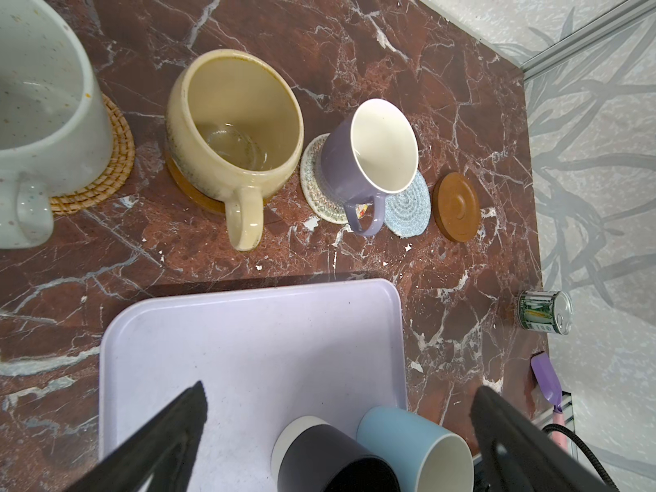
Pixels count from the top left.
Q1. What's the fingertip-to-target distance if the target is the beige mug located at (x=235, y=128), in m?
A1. 0.26

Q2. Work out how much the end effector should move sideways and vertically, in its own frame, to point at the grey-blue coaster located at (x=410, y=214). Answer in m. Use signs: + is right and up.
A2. 0.11, -0.06

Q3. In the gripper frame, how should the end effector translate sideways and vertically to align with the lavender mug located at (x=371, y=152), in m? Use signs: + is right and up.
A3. 0.04, 0.03

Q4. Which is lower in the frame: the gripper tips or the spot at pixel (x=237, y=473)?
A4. the spot at pixel (x=237, y=473)

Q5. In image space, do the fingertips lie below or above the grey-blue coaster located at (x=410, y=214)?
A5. below

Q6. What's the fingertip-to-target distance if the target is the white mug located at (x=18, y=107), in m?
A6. 0.28

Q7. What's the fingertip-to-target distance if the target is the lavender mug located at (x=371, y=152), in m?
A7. 0.30

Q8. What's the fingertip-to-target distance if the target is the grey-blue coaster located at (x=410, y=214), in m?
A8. 0.34

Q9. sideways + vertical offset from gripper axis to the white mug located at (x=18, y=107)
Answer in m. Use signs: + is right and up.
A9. -0.22, 0.08

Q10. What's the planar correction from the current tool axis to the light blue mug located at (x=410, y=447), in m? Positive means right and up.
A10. 0.07, -0.19

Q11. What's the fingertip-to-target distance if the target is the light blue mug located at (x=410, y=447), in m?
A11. 0.22

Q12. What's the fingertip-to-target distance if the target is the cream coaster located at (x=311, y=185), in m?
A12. 0.26

